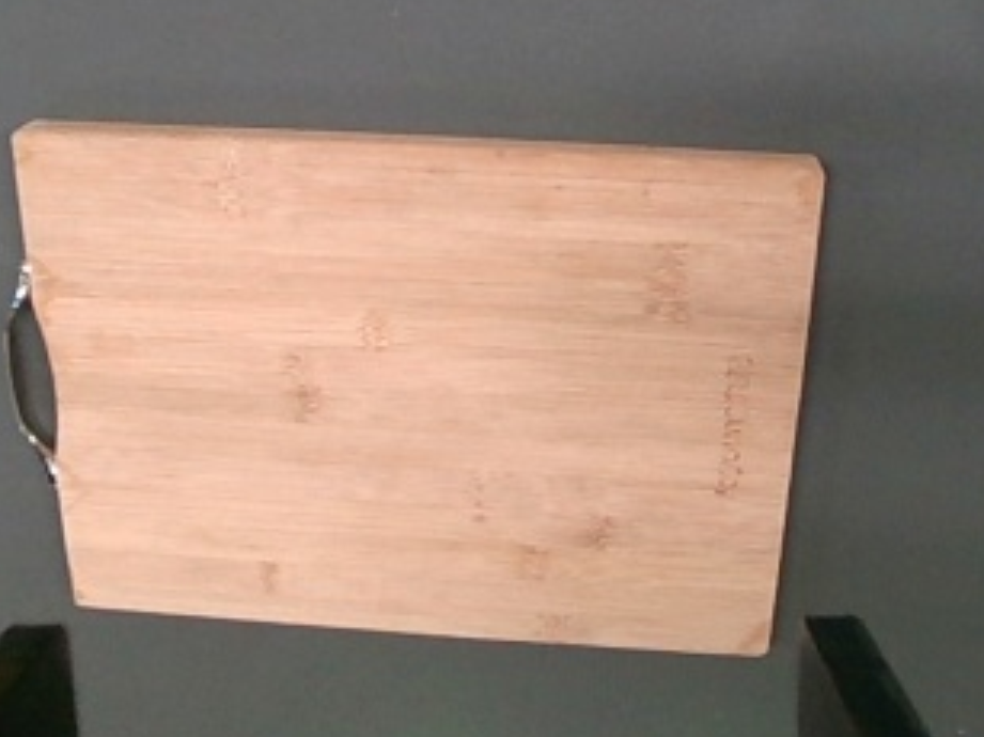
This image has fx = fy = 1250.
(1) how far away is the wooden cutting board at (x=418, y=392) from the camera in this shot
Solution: 537 millimeters
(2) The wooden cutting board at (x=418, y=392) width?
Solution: 325 millimeters
